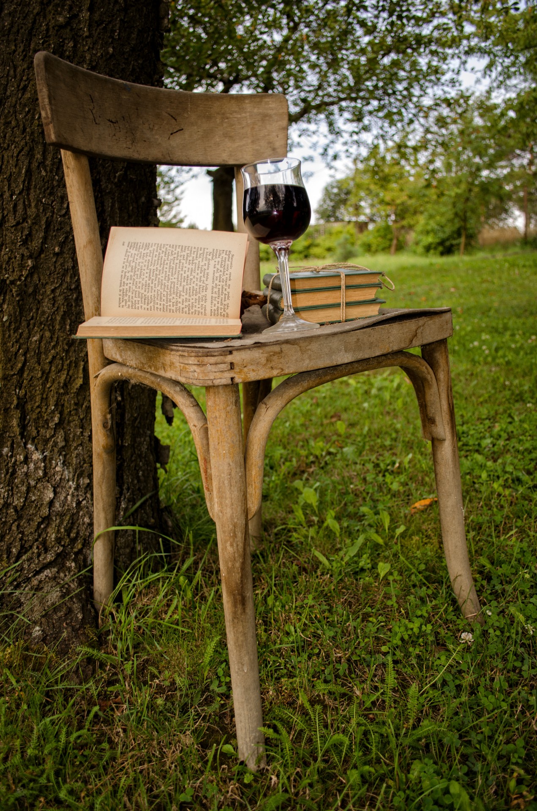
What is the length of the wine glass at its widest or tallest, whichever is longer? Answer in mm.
187

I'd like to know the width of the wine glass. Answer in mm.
71

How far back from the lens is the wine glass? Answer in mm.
727

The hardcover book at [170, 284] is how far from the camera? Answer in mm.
693

